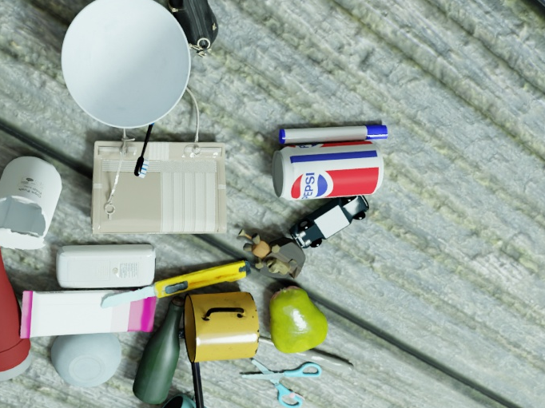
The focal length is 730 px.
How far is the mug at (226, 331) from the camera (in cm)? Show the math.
Edges: (184, 327), (259, 327)
Physical size across the view ~ 10.6 cm
Apparent size = 259 - 184 = 75 px
Distance from the camera = focal length * physical size / apparent size = 730 * 10.6 / 75 = 103.2 cm
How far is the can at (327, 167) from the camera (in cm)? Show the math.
Edges: (271, 174), (383, 167)
Physical size across the view ~ 14.7 cm
Apparent size = sqrt((383 - 271)**2 + (174 - 167)**2) = 112 px
Distance from the camera = focal length * physical size / apparent size = 730 * 14.7 / 112 = 95.8 cm
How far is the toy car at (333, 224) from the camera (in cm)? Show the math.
Edges: (294, 240), (365, 198)
Physical size across the view ~ 11.5 cm
Apparent size = sqrt((365 - 294)**2 + (240 - 198)**2) = 82 px
Distance from the camera = focal length * physical size / apparent size = 730 * 11.5 / 82 = 102.4 cm
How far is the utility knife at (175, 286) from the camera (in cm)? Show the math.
Edges: (100, 303), (249, 268)
Physical size across the view ~ 21.8 cm
Apparent size = sqrt((249 - 100)**2 + (303 - 268)**2) = 153 px
Distance from the camera = focal length * physical size / apparent size = 730 * 21.8 / 153 = 104.0 cm
